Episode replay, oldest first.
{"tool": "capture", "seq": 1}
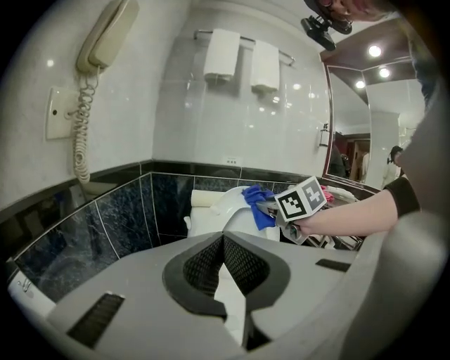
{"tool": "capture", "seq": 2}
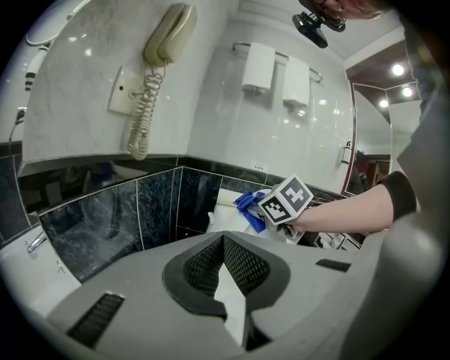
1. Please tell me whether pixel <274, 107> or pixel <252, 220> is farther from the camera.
Pixel <274, 107>.
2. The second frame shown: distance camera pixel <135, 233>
Approximately 24.3 cm.
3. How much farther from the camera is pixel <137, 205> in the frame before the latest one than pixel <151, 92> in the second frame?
22.1 cm.
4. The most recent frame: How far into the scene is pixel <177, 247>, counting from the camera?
Approximately 7.4 cm.
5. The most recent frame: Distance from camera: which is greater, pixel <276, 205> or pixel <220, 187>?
Pixel <220, 187>.
